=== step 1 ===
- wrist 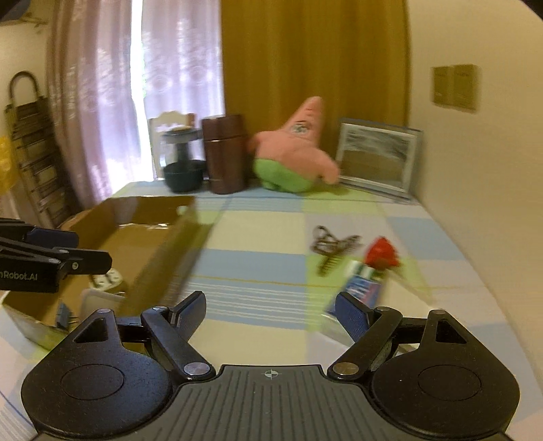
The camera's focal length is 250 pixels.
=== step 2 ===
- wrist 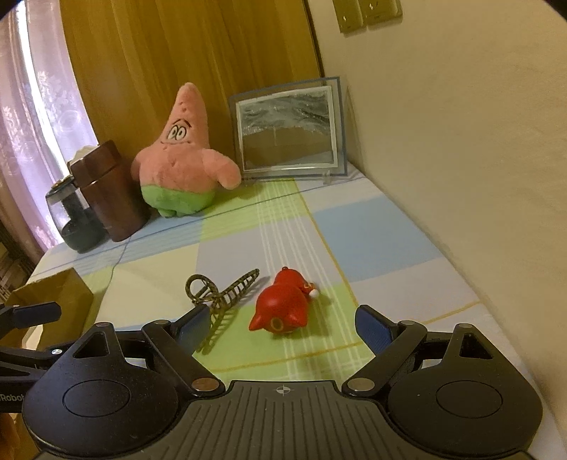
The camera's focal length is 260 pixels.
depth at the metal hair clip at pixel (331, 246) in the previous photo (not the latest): 39.8 centimeters
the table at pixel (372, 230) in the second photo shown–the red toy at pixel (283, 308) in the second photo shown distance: 17.0 centimeters
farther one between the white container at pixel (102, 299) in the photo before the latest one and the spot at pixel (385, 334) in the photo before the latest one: the white container at pixel (102, 299) in the photo before the latest one
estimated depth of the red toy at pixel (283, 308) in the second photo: 21.5 centimeters
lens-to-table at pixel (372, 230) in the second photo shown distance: 32.1 centimeters
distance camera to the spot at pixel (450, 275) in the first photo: 32.0 centimeters
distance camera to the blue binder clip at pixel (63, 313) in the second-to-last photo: 24.6 centimeters
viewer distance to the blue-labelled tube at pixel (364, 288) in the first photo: 27.5 centimeters
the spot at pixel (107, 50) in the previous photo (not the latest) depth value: 113.5 centimeters
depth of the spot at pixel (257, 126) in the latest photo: 45.7 centimeters
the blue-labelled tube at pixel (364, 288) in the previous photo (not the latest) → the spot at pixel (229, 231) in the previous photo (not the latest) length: 27.0 centimeters
